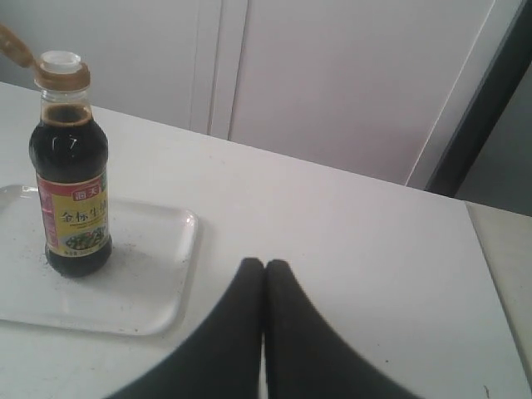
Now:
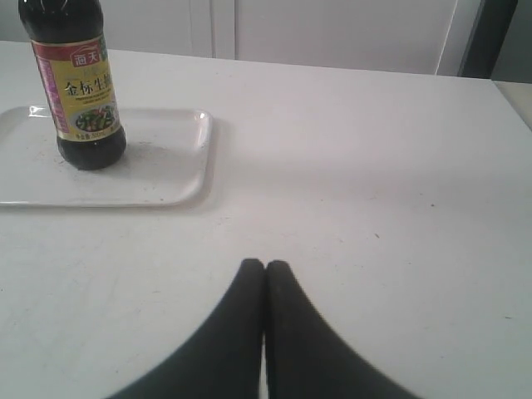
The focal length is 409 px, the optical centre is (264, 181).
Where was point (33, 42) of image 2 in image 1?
[37, 175]
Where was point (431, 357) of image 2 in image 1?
out of view
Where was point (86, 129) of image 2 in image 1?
[75, 248]
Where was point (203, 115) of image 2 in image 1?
[189, 219]
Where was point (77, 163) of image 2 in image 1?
[61, 270]
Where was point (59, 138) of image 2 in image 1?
[48, 247]
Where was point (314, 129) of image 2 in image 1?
[292, 245]
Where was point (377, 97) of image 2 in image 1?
[356, 210]
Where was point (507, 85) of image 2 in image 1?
[477, 208]
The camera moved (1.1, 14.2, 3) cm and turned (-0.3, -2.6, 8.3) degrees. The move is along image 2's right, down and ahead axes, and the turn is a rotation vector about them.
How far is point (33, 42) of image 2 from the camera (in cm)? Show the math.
Match in image 1: (37, 175)
Lens distortion: small
Without the rotation = (37, 175) rotated by (0.3, 2.6, -8.3) degrees = (62, 204)
Shift in y = 204 - 42 = 162 px
Pixels from centre = 204 - 181 = 23 px
Depth = (focal length × move down - pixels from centre × move ahead) / shift = (409 × 14.2 - 23 × 3) / 162 = (5807.8 - 69) / 162 = 5738.8 / 162 = 35.4 cm
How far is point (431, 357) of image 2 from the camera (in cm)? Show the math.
Match in image 1: out of view, so can't triangulate
Estimated depth ≈ 27.4 cm
